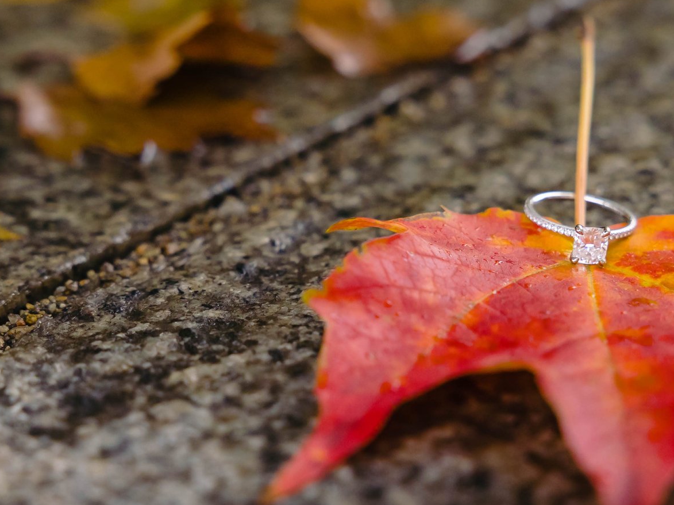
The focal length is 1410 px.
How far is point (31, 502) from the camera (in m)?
0.224
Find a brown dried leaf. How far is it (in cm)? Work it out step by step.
Pixel: (133, 124)
Endpoints: (21, 121), (277, 133)
Size in pixels = √((277 - 21)² + (133 - 121)²) = 256 px
Actual size ≈ 5.9 cm
Distance from the camera = focal length · actual size / size in pixels = 1410 · 5.9 / 256 = 32.5 cm
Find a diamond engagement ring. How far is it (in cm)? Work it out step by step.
Pixel: (584, 234)
Endpoints: (524, 205), (626, 236)
Size in pixels = √((626 - 524)² + (236 - 205)²) = 107 px
Actual size ≈ 1.9 cm
Distance from the camera = focal length · actual size / size in pixels = 1410 · 1.9 / 107 = 25.0 cm
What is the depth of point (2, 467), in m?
0.230
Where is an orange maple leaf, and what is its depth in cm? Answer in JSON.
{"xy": [582, 338], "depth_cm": 22.8}
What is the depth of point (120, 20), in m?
0.387
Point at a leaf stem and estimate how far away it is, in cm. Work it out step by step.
Pixel: (584, 124)
Endpoints: (578, 226), (591, 18)
Size in pixels = √((591 - 578)² + (226 - 18)²) = 208 px
Actual size ≈ 3.9 cm
Distance from the camera = focal length · actual size / size in pixels = 1410 · 3.9 / 208 = 26.4 cm
